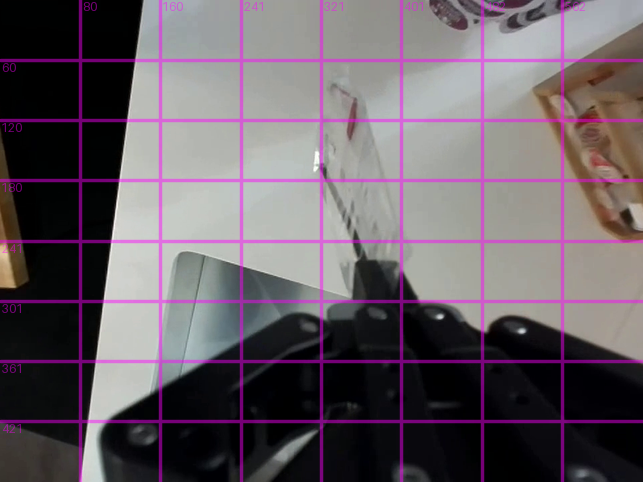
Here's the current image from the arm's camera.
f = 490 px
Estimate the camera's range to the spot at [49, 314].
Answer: around 1585 millimetres
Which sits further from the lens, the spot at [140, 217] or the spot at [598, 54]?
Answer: the spot at [140, 217]
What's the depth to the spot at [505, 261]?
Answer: around 565 millimetres
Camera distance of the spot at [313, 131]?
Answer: around 534 millimetres
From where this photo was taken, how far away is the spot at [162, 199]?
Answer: around 570 millimetres
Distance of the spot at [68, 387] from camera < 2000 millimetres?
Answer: yep
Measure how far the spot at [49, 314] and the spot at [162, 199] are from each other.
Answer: around 1281 millimetres
